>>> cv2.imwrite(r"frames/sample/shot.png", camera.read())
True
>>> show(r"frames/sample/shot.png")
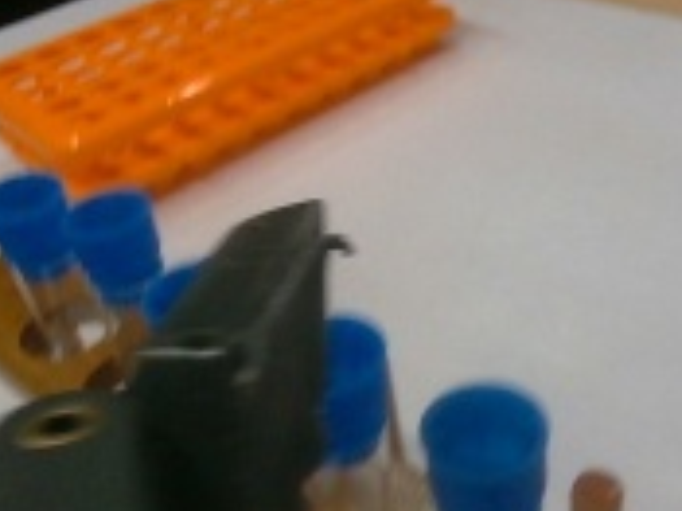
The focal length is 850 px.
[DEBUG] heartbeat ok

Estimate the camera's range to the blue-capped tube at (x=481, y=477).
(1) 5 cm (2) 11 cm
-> 2
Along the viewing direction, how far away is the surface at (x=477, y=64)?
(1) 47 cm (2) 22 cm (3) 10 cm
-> 1
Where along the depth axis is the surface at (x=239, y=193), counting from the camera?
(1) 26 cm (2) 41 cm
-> 2
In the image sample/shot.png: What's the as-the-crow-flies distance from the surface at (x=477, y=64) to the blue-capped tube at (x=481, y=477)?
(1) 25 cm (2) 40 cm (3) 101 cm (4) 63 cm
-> 2
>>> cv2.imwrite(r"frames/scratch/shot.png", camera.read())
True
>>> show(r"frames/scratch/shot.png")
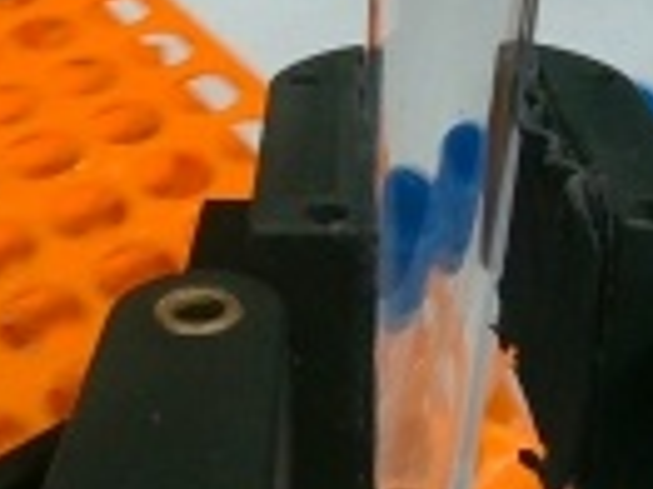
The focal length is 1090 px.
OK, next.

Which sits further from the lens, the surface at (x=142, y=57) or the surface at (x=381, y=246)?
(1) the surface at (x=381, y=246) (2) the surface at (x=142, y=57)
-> 2
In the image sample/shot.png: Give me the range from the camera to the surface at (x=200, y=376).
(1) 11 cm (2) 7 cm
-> 2
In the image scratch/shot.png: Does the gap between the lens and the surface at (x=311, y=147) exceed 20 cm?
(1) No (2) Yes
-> 1
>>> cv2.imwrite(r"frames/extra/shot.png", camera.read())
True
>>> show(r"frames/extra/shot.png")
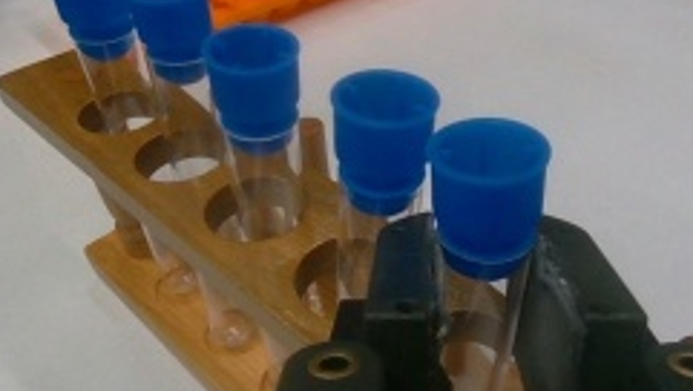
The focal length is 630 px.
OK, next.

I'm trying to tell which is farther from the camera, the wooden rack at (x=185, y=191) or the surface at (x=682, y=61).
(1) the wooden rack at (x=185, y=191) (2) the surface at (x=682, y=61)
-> 2
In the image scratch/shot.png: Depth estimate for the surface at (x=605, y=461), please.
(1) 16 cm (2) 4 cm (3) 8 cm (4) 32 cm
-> 3
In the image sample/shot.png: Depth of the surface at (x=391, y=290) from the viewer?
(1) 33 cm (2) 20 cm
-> 1
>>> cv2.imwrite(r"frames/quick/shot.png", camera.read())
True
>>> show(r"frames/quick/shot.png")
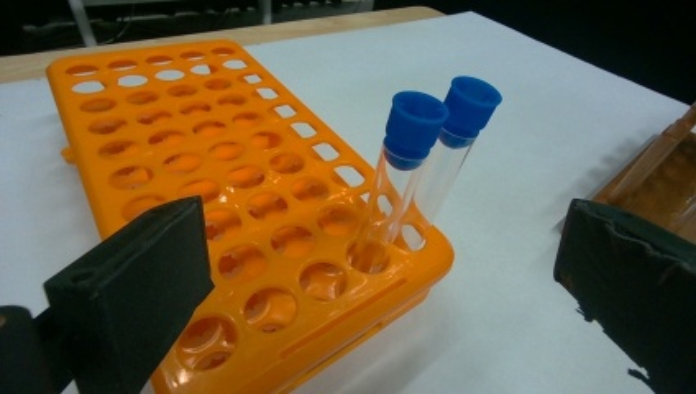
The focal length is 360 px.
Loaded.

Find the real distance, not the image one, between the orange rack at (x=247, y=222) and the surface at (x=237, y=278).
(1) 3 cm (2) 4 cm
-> 1
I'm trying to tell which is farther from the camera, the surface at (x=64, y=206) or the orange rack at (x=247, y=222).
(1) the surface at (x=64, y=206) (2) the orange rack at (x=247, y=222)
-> 1
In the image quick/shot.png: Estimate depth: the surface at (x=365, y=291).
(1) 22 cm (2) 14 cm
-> 2
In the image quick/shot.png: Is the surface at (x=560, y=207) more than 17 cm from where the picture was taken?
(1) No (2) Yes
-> 2
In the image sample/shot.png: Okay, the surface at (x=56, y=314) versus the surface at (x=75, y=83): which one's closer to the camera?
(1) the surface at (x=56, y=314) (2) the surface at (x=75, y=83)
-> 1
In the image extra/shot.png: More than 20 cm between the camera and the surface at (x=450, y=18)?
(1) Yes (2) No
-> 1
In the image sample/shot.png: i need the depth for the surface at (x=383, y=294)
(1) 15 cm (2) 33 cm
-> 2
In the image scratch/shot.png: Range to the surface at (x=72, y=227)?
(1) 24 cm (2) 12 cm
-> 1
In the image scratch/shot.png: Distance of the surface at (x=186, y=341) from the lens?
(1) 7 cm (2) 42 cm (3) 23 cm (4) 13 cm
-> 1
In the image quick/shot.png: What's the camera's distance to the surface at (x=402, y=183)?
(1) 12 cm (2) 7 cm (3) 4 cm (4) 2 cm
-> 1
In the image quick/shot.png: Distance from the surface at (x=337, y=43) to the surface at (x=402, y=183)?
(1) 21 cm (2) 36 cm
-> 2
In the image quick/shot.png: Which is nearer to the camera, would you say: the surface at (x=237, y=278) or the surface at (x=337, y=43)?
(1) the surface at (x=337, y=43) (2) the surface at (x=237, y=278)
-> 2
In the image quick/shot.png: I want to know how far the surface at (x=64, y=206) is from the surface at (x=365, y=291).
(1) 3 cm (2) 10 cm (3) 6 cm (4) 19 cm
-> 4
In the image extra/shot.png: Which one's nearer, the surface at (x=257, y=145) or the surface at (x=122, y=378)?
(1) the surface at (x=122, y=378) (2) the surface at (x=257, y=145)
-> 2
